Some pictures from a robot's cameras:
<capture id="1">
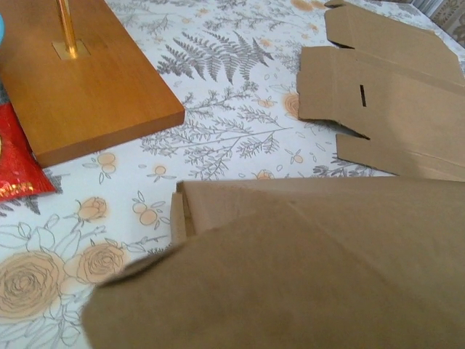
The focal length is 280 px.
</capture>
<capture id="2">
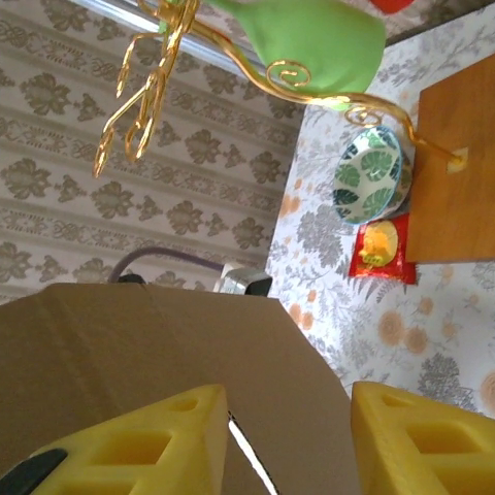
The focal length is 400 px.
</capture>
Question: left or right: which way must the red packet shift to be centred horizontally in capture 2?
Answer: left

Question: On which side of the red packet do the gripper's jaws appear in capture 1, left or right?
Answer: right

